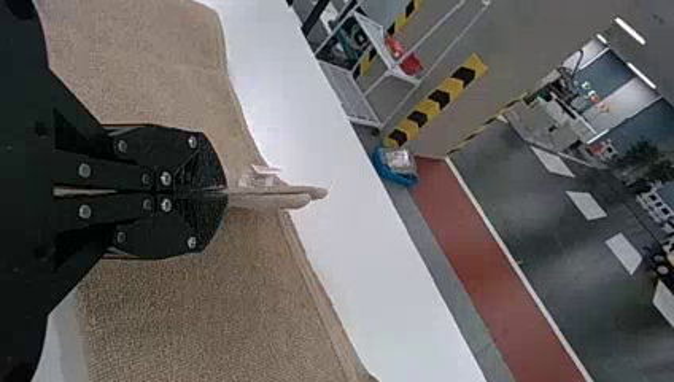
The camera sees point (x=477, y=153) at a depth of 12 feet.
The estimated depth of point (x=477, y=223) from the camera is 9 feet.
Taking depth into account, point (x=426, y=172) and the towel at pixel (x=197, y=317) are 8 feet apart.
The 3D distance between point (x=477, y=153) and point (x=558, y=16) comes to 6 feet.
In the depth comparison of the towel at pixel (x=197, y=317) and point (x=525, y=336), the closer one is the towel at pixel (x=197, y=317).
